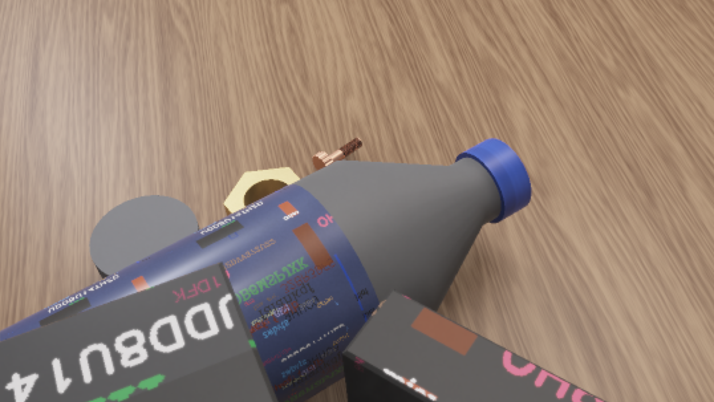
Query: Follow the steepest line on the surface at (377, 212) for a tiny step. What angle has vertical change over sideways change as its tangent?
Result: 17°.
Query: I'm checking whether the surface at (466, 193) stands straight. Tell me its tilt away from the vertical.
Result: 50°.
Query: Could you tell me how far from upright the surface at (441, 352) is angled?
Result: 90°.
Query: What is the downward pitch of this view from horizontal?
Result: 49°.
